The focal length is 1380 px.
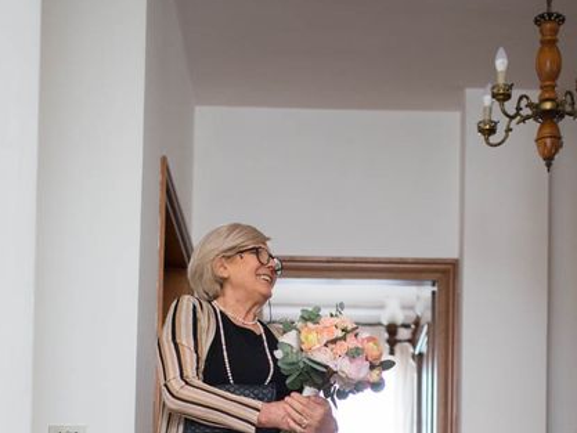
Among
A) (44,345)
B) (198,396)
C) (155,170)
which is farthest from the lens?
(155,170)

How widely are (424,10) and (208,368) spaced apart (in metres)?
2.62

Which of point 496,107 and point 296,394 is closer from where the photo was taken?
point 296,394

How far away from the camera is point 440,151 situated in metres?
7.01

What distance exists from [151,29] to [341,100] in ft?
7.80

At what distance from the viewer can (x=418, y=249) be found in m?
6.93

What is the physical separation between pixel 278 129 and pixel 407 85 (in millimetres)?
768

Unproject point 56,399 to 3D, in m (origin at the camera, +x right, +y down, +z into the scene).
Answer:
(-0.70, 0.55, 4.18)

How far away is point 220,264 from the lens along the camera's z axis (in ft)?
12.0

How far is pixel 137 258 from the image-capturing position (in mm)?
4270

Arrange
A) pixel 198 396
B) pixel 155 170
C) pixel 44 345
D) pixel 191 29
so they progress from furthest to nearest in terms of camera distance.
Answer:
pixel 191 29
pixel 155 170
pixel 44 345
pixel 198 396

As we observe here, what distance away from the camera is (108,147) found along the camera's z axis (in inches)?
170

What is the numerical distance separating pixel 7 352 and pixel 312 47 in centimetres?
374

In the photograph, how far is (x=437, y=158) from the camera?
7007 mm

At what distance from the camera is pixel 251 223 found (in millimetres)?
6955

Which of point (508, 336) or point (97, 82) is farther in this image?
point (508, 336)

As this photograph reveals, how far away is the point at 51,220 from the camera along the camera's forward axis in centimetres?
428

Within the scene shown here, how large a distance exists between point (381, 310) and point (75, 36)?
774cm

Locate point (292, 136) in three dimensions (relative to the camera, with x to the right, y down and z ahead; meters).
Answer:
(0.02, -0.41, 7.05)

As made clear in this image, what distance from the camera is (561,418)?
6647 millimetres

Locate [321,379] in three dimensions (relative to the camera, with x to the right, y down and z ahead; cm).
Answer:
(8, 41, 350)

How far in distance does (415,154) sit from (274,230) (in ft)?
2.70

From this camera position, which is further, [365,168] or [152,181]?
[365,168]
